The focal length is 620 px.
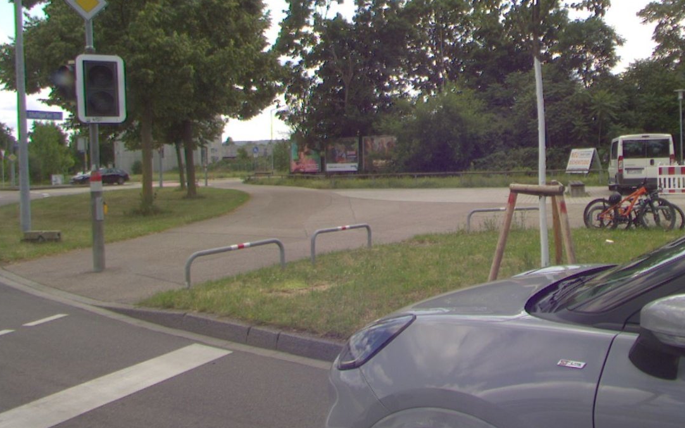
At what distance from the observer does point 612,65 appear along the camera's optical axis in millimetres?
42618

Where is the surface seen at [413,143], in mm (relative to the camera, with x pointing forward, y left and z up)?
(42680, -4968, 4689)

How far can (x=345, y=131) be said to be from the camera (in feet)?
168

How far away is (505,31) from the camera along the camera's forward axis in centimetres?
584

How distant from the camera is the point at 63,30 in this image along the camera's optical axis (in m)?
17.2

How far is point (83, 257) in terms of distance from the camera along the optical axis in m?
11.8

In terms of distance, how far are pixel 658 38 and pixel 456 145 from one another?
19437 mm

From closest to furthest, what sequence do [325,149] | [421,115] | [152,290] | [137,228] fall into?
[152,290] < [137,228] < [421,115] < [325,149]

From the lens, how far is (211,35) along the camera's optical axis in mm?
20836

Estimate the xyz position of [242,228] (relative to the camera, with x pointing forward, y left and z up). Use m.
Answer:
(15.40, 2.30, -0.30)

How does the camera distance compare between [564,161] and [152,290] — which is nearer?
[152,290]

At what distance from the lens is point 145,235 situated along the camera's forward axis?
49.0ft

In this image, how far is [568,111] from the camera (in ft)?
136

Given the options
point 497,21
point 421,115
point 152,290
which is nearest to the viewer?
point 497,21

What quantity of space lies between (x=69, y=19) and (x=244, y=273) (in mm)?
11641

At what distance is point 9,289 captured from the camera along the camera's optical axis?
30.7 feet

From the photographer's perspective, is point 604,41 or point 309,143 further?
point 309,143

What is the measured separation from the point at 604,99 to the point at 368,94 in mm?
18940

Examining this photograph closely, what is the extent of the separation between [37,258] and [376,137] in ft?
129

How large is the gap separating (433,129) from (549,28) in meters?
37.9

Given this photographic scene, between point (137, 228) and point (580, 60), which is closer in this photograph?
point (137, 228)

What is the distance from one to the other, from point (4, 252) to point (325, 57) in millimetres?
42435

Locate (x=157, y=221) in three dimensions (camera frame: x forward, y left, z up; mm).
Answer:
(17987, 4904, -171)
